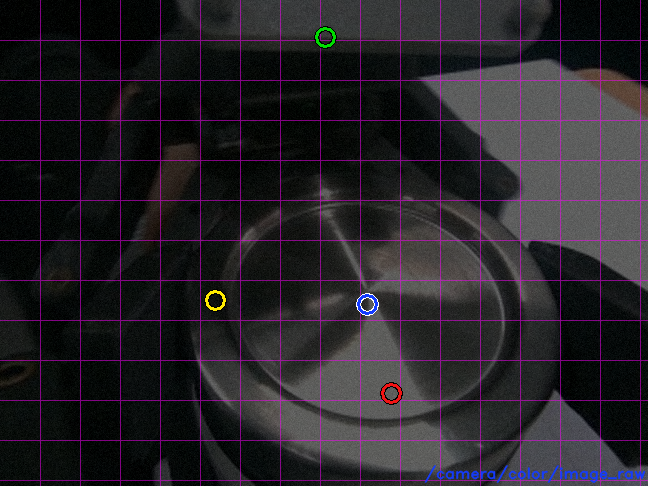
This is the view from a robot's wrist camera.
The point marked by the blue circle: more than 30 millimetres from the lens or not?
Yes
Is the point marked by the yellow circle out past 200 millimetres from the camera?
No
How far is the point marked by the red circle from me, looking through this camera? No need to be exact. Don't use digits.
Sixty-six millimetres
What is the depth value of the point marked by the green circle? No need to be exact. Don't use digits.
Seventy-six millimetres
